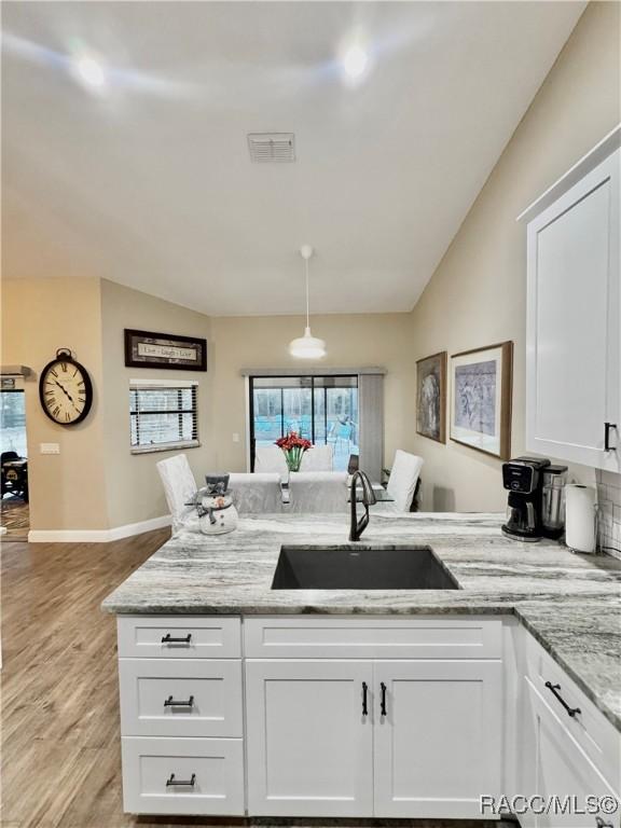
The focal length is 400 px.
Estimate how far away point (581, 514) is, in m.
1.678
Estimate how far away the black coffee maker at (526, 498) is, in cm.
188.3
